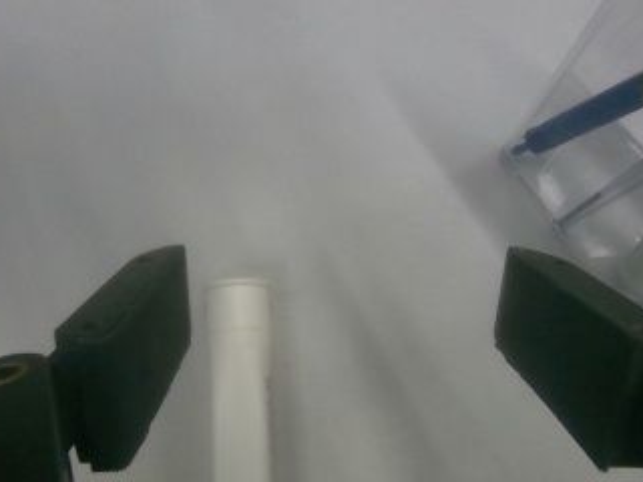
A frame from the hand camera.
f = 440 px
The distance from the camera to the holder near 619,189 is 18.5 centimetres.
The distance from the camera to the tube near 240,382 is 15.1 centimetres.
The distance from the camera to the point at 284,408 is 16.9 centimetres.
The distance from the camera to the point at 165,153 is 20.6 centimetres.
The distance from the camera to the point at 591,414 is 7.1 centimetres.
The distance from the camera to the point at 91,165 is 20.5 centimetres.
